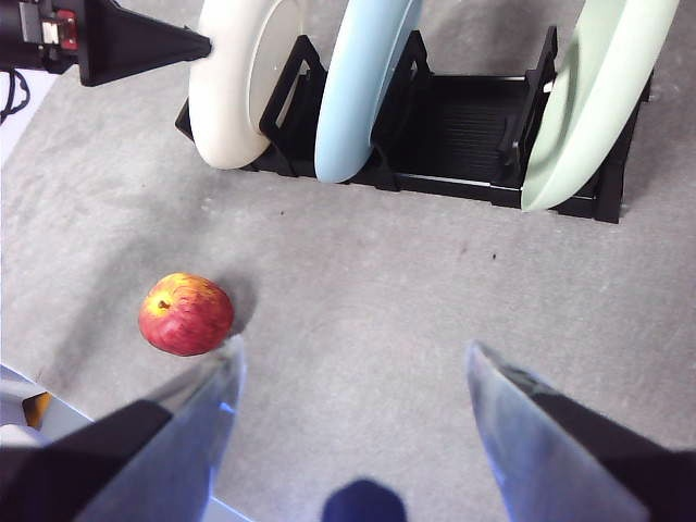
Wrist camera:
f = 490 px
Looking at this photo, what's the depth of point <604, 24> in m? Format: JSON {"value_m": 0.339}
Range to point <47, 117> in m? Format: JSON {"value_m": 0.764}
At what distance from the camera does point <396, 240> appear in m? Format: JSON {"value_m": 0.425}
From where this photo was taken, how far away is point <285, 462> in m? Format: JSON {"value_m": 0.392}
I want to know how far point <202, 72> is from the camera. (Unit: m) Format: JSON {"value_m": 0.359}
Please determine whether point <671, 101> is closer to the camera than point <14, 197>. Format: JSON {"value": true}
